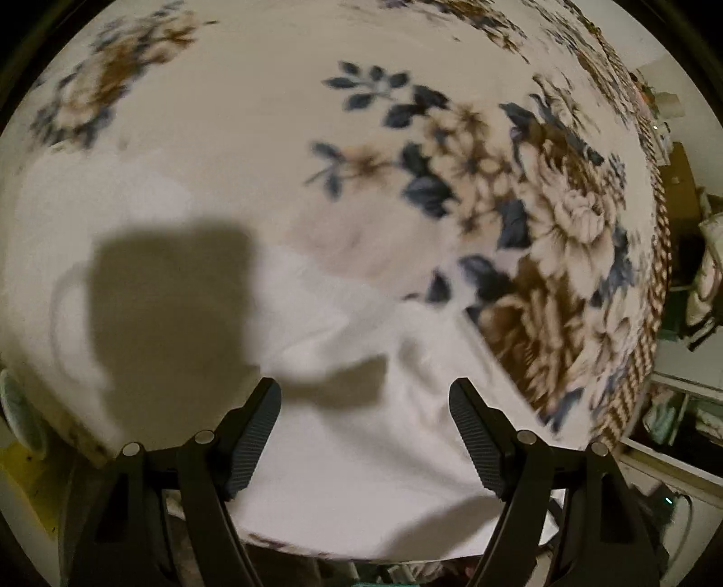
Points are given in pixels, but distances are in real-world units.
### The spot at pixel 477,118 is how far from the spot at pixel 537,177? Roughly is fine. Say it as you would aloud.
seventy-one millimetres

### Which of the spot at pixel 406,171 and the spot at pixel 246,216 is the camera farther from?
the spot at pixel 406,171

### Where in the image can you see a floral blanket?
280,135

